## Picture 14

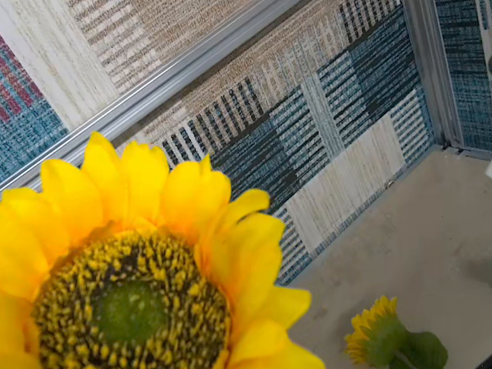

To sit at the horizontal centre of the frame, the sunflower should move left.
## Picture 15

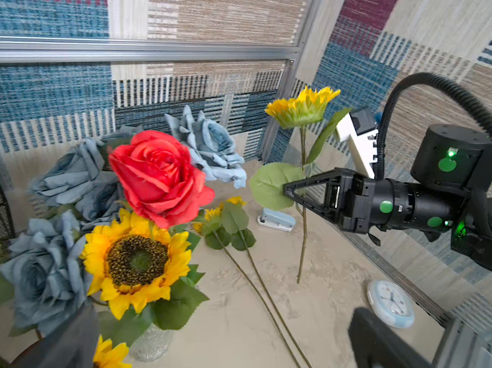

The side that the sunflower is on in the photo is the left.
